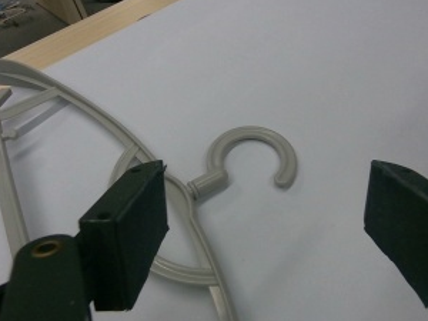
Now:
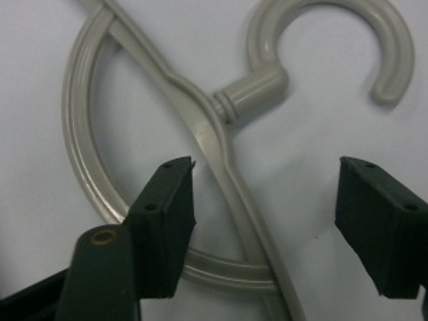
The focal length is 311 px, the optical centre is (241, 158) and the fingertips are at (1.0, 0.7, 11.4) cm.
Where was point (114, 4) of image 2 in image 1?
[139, 143]
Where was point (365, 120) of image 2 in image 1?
[272, 196]
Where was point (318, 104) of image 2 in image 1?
[246, 189]
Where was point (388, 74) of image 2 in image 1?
[283, 169]
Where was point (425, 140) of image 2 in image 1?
[307, 205]
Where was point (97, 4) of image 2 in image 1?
[131, 143]
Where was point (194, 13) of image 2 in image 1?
[181, 146]
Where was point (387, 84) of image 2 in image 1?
[282, 174]
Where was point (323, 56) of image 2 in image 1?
[248, 164]
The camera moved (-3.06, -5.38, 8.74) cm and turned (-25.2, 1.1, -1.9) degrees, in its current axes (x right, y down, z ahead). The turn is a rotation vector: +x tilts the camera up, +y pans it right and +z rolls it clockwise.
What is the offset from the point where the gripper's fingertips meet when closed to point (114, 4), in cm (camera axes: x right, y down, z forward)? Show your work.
Same point in image 1: (139, 143)
Lens distortion: small
With the camera's turn undone = (139, 143) rotated by (25.2, -1.1, 1.9) degrees = (121, -12)
Shift in y = -12 - 4 = -16 px
Pixels from centre = -12 - 158 = -170 px
Depth = (focal length · move down - pixels from centre · move ahead) / shift = (311 · (-5.38) - (-170) · 8.74) / (-16) = (-1673.18 - (-1485.8)) / (-16) = -187.38 / (-16) = 11.7 cm
Right of the camera = (x - centre x) · depth / focal length = (114 - 241) · 11.7 / 311 = -4.8 cm
Down from the camera = (y - centre y) · depth / focal length = (4 - 158) · 11.7 / 311 = -5.8 cm
From the fingertips = (right, down, depth) - fingertips = (-4.8, -5.8, 11.7) - (1.0, 0.7, 11.4) = (-5.8, -6.5, 0.3) cm
Would closing now pinch that exact spot? no
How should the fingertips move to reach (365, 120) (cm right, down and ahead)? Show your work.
Same point in image 1: (272, 196)
Lens distortion: small
With the camera's turn undone = (272, 196) rotated by (25.2, -1.1, 1.9) degrees = (268, 57)
Shift in x = 268 - 365 = -97 px
Pixels from centre = 268 - 241 = 27 px
Depth = (focal length · move right - pixels from centre · move ahead) / shift = (311 · (-3.06) - 27 · 8.74) / (-97) = (-951.66 - 235.98) / (-97) = -1187.64 / (-97) = 12.2 cm
Right of the camera = (x - centre x) · depth / focal length = (365 - 241) · 12.2 / 311 = 4.9 cm
Down from the camera = (y - centre y) · depth / focal length = (120 - 158) · 12.2 / 311 = -1.5 cm
From the fingertips = (right, down, depth) - fingertips = (4.9, -1.5, 12.2) - (1.0, 0.7, 11.4) = (3.9, -2.2, 0.8) cm
Would closing now pinch that exact spot? no
